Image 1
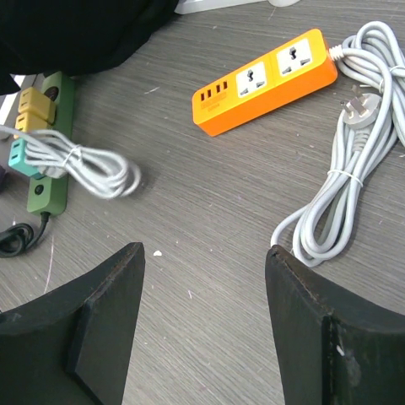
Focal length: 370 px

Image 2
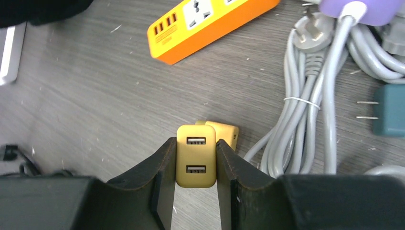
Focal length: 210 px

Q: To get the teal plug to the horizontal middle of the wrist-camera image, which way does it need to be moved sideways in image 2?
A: left
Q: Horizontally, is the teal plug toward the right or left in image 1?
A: left
